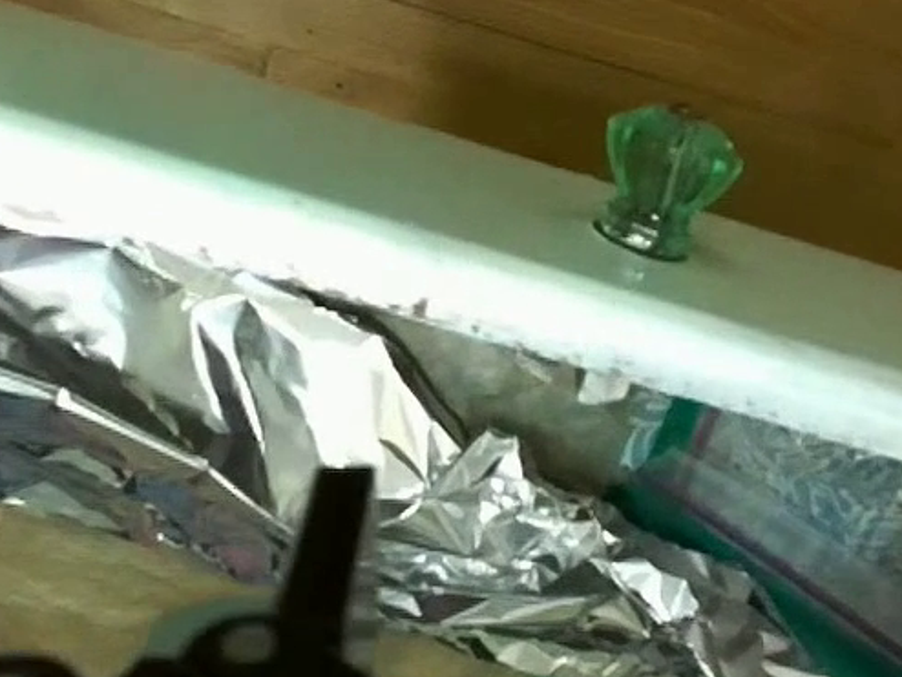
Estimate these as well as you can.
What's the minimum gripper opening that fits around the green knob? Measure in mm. 26 millimetres
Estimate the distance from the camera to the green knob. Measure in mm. 304 millimetres
